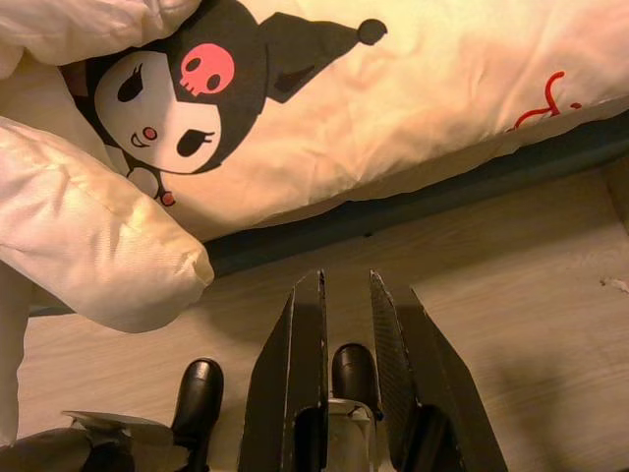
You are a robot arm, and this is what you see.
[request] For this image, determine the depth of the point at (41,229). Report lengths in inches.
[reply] 6.6 in.
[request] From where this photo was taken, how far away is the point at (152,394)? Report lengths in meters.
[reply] 0.714 m.
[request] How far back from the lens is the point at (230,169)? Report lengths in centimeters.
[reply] 28.5 cm.
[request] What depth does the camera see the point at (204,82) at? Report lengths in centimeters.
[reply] 28.4 cm.
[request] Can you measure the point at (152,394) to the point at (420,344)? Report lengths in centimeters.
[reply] 75.3 cm.
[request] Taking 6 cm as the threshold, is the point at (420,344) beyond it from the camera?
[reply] Yes.
